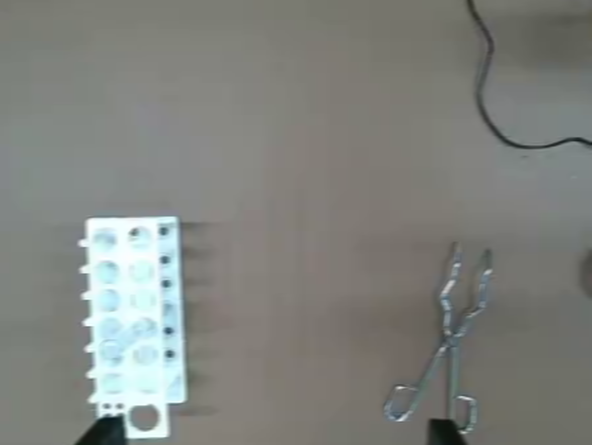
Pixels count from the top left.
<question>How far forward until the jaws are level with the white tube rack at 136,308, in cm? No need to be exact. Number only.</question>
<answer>34</answer>
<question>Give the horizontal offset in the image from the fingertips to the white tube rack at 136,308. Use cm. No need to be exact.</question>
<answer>left by 17</answer>
